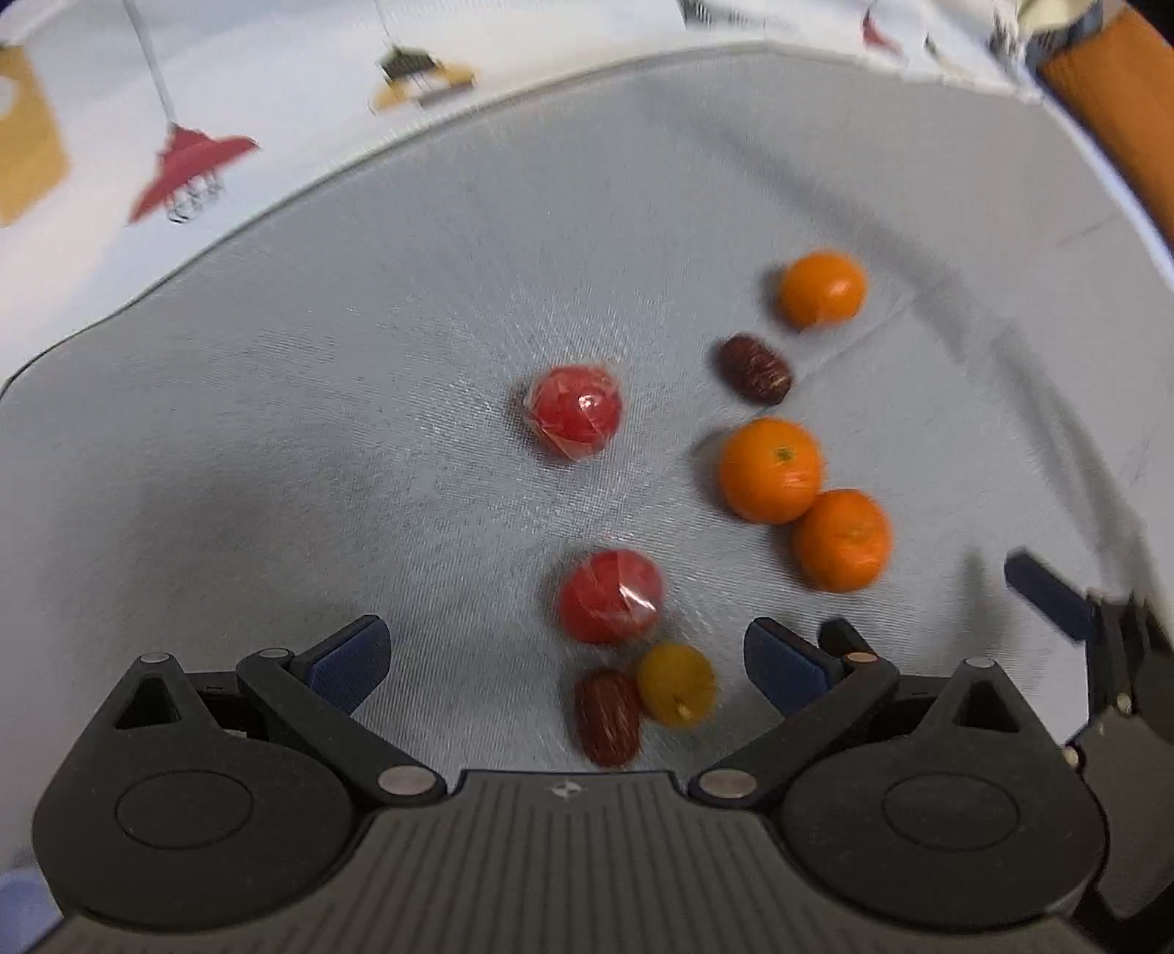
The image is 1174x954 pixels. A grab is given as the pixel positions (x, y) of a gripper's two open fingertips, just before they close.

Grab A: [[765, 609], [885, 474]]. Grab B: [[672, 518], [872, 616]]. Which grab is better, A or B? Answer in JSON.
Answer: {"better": "A", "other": "slips"}

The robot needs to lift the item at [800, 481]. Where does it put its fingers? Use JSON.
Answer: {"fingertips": [[708, 427], [880, 587]]}

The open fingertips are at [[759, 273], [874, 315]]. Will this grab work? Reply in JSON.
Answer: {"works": true}

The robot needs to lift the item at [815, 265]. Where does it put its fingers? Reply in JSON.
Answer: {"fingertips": [[771, 252], [867, 338]]}

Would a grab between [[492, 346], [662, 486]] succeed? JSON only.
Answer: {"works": true}

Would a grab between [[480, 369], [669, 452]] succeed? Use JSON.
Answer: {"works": true}

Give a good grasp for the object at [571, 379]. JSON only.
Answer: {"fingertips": [[495, 391], [648, 434]]}

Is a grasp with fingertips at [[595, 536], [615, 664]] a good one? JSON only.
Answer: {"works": true}

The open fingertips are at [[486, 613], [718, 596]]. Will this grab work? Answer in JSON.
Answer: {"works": true}

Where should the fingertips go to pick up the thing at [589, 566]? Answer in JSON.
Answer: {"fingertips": [[530, 625], [680, 578]]}

